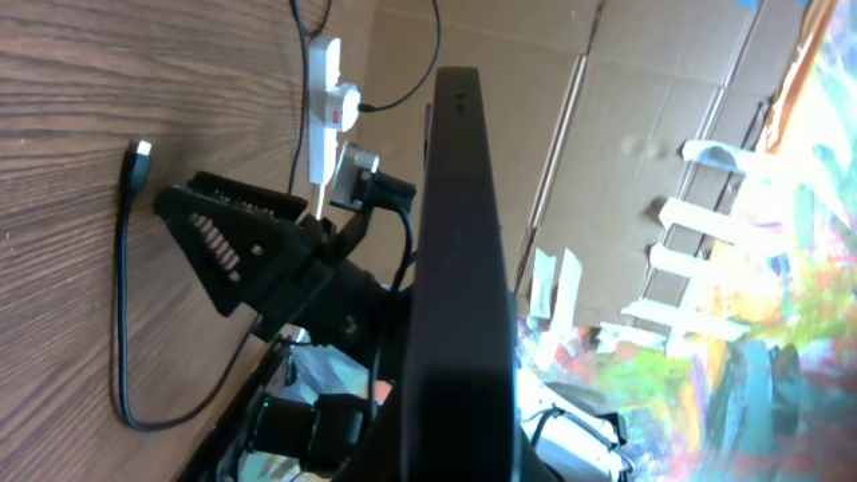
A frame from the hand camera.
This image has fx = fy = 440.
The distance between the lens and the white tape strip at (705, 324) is 110.2 cm.
